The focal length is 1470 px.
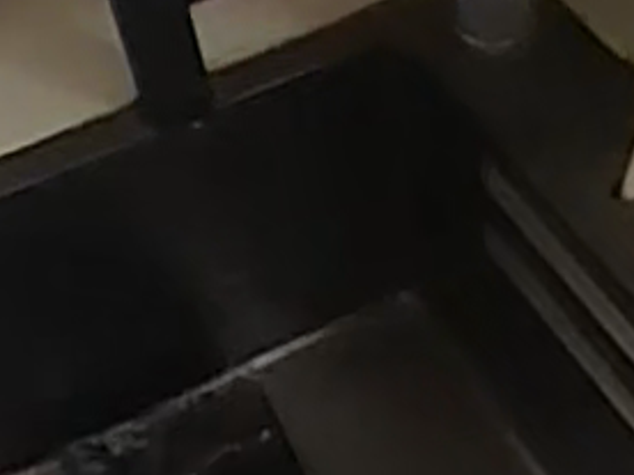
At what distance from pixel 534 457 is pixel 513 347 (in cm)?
6.6

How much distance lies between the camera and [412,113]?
2.269 feet

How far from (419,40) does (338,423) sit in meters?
0.25

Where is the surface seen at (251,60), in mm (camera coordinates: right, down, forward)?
(-30, -82, 682)

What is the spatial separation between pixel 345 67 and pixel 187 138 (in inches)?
3.17

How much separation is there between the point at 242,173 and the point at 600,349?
0.19 m

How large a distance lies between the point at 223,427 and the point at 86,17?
8.55 inches

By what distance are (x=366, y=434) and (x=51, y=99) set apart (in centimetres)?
27.0

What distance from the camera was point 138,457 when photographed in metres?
0.75

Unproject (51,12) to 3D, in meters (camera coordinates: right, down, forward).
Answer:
(-0.134, -0.114, 0.746)

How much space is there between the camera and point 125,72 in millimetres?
680

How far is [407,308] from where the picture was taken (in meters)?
0.81

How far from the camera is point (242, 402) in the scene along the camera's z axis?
2.487 feet

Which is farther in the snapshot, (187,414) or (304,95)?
(187,414)

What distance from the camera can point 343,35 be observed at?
69.0 centimetres

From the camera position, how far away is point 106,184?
27.10 inches

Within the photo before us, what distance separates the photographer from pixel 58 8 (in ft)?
2.45

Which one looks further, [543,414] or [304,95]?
[543,414]

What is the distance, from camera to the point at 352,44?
68.6 centimetres

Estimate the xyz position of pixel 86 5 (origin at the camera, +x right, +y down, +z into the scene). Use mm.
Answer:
(-116, -117, 743)

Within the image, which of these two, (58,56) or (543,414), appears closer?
(58,56)
